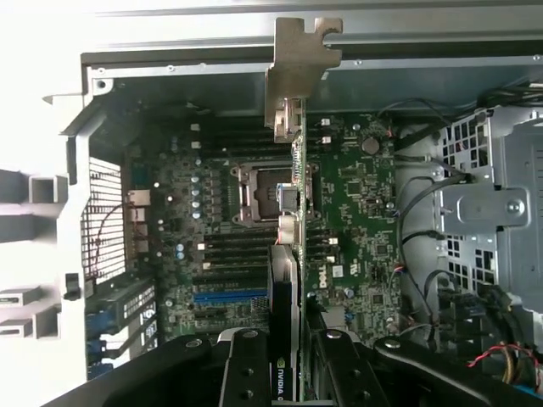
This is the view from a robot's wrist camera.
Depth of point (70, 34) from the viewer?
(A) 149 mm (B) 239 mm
B
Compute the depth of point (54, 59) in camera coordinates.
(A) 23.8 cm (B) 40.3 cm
A
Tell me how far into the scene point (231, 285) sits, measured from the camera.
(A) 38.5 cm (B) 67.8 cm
A
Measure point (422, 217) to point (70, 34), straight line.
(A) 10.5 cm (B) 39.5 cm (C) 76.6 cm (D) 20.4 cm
B
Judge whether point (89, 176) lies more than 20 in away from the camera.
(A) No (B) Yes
A
